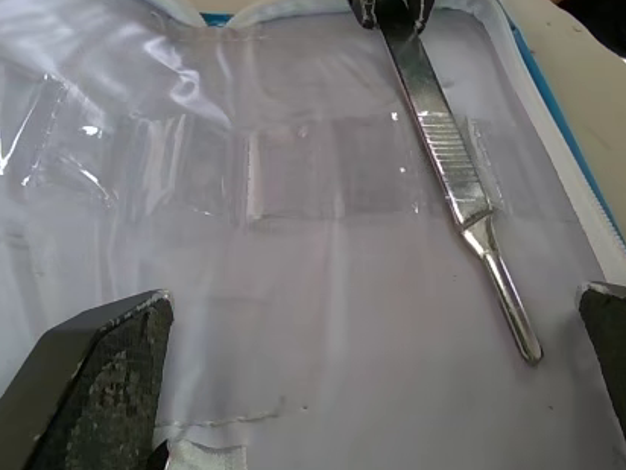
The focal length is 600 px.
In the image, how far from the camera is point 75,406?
2.51 inches

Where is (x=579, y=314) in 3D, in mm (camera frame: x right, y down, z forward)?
(49, 14, 108)

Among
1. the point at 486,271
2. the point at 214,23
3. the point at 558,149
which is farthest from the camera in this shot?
the point at 214,23

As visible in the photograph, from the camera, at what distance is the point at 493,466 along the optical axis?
8.8 centimetres

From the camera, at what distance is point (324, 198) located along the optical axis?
0.424 ft

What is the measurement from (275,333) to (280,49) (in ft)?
0.313

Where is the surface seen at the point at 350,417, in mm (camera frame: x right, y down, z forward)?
(6, 29, 94)

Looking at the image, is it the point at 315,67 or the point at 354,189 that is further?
the point at 315,67

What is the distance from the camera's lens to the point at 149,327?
0.082 metres

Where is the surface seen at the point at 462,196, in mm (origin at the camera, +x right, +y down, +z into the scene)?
(33, -8, 130)

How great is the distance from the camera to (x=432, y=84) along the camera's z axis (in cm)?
15.9

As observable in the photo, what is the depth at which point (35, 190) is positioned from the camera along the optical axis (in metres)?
0.121

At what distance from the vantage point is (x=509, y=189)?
0.133 meters

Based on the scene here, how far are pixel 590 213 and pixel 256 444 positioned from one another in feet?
0.287

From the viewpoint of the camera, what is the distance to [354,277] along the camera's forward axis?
11.4 centimetres

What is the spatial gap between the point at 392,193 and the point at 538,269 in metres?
0.034

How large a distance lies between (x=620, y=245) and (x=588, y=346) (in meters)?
0.030

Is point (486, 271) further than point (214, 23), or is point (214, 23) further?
point (214, 23)

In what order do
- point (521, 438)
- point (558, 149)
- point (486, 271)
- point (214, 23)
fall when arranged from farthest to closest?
point (214, 23)
point (558, 149)
point (486, 271)
point (521, 438)

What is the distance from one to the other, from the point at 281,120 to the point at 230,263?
0.153 ft

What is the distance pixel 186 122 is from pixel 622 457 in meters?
0.113

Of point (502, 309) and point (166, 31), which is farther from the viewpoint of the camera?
point (166, 31)

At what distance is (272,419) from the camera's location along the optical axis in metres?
0.094
